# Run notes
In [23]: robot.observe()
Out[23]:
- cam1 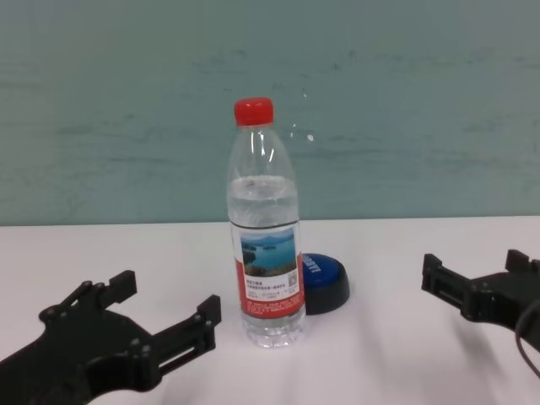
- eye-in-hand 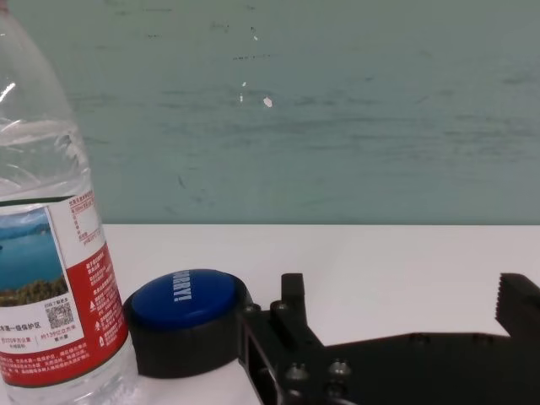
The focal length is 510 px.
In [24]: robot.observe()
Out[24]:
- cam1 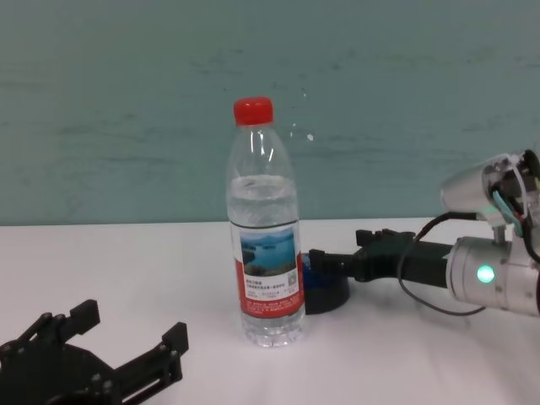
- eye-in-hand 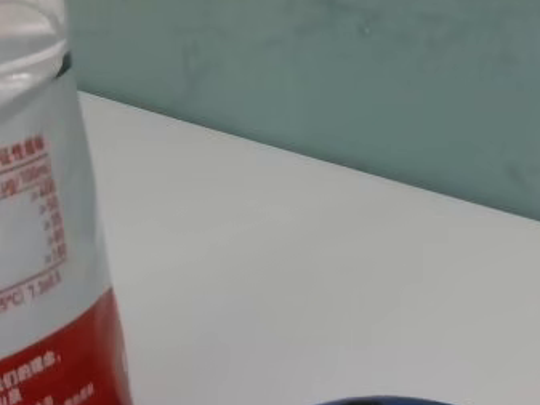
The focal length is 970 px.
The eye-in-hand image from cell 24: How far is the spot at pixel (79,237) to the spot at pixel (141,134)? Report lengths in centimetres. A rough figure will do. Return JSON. {"value_cm": 43}
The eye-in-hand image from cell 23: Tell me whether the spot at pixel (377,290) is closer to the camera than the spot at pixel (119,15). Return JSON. {"value": true}
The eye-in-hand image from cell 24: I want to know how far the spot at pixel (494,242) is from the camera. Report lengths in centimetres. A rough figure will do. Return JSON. {"value_cm": 39}
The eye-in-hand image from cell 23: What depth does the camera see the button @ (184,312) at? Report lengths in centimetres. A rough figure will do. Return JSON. {"value_cm": 29}
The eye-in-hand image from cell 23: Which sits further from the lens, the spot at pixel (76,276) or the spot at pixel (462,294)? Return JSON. {"value": "spot at pixel (462,294)"}
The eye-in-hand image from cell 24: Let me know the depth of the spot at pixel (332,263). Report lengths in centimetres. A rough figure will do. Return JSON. {"value_cm": 38}
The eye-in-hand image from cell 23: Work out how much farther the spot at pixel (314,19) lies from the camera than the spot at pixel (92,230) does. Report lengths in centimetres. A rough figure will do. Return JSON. {"value_cm": 21}
